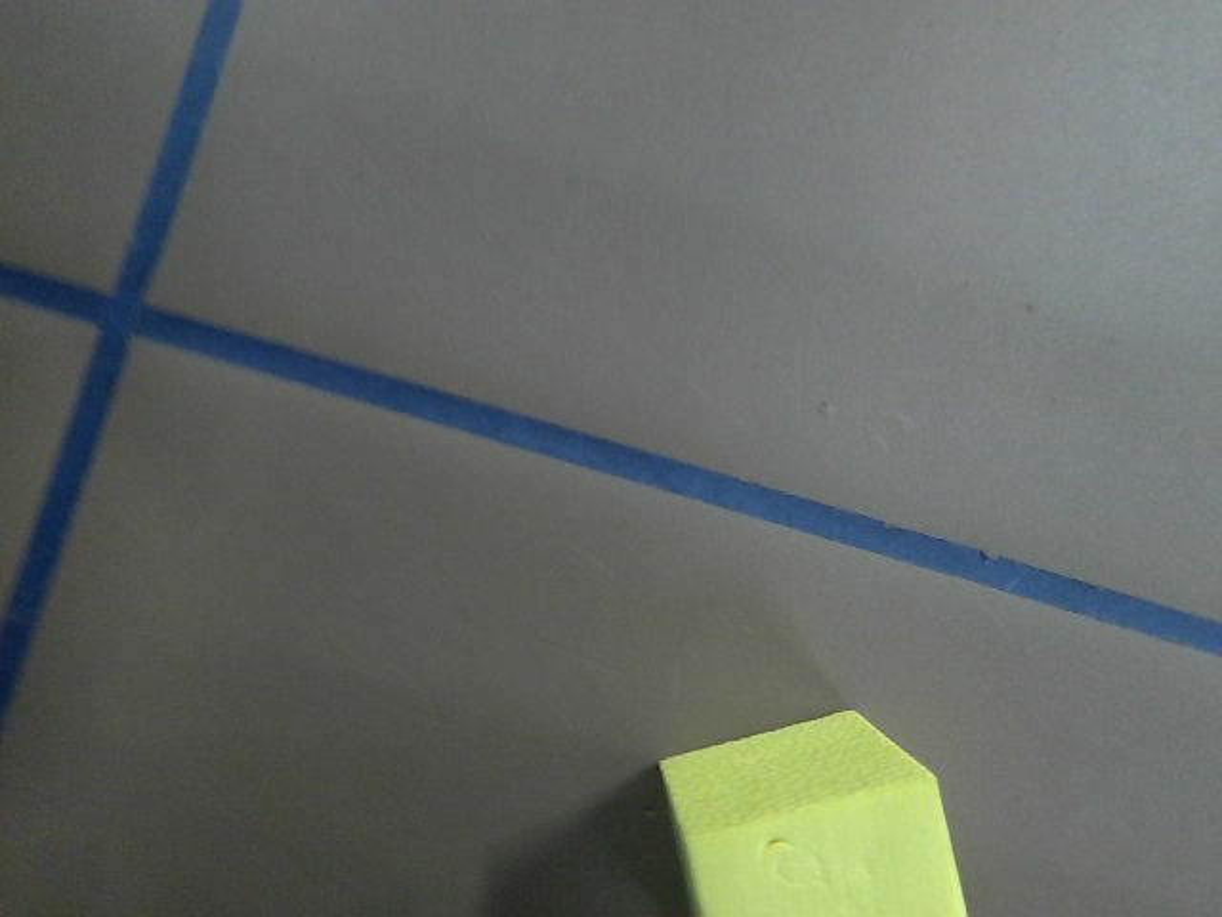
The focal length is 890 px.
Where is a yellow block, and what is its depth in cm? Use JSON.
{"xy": [812, 816], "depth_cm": 20.4}
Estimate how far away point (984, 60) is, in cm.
27.3
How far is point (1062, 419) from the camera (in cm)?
27.1
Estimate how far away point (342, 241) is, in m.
0.260
